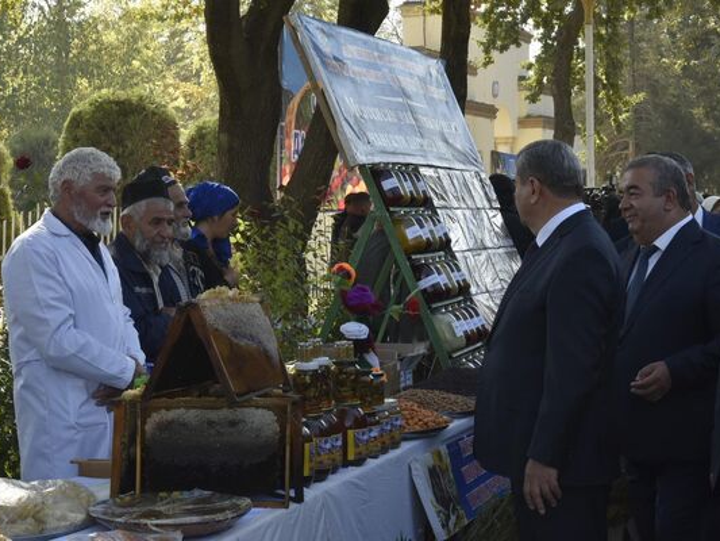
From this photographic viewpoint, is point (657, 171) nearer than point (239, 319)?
No

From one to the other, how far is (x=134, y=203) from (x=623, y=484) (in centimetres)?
304

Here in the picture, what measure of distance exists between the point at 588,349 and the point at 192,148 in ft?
69.3

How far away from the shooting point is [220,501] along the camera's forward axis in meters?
3.79

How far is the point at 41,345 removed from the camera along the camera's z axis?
15.4 feet

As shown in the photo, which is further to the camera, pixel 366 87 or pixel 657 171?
pixel 366 87

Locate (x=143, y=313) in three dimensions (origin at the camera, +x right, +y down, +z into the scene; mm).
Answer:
(-916, 180, 5613)

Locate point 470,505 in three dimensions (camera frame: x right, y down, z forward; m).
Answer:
(0.48, 1.01, 5.70)

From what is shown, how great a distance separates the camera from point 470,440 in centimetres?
593

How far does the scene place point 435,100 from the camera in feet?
29.7

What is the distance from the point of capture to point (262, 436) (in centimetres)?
399

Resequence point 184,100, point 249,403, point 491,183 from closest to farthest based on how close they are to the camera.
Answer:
1. point 249,403
2. point 491,183
3. point 184,100

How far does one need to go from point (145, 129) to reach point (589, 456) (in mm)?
17706

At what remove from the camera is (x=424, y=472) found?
5254 millimetres

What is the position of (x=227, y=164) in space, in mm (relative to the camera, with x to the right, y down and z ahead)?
(-1193, -956, 11946)

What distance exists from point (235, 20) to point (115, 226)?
3.35 metres

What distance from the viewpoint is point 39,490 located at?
3711 millimetres

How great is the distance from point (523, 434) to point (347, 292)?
2047 mm

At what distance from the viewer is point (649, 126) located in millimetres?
60844

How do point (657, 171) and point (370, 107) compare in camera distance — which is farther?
point (370, 107)

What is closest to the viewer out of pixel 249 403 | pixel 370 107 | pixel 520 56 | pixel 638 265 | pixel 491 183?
pixel 249 403

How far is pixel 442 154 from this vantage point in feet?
28.4

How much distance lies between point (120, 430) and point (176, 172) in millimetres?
9677
